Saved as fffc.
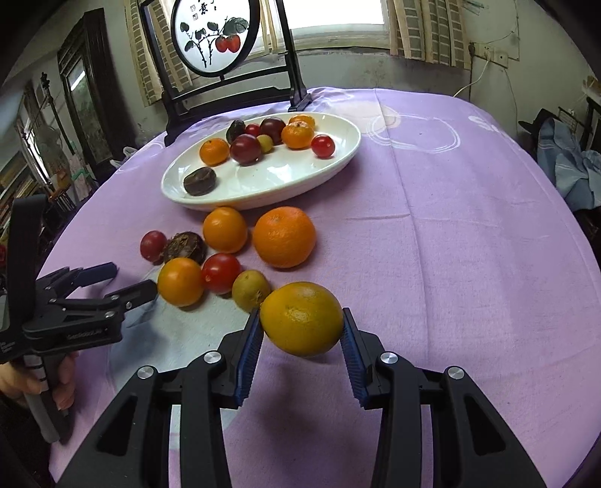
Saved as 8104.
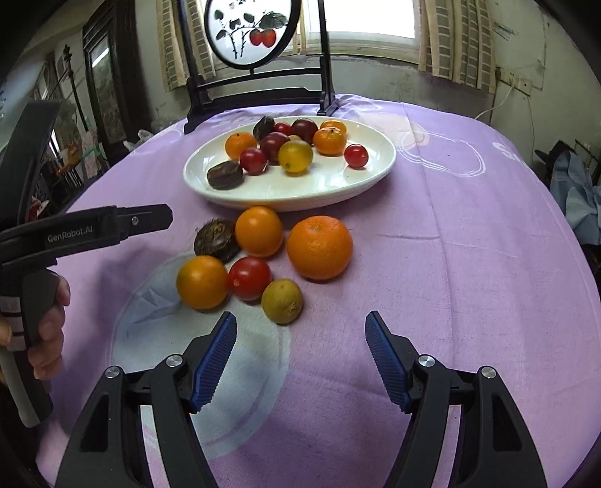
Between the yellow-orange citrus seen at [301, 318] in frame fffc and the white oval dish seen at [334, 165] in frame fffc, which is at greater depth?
the white oval dish
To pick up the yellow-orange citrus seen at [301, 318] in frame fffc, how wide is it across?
3.8 cm
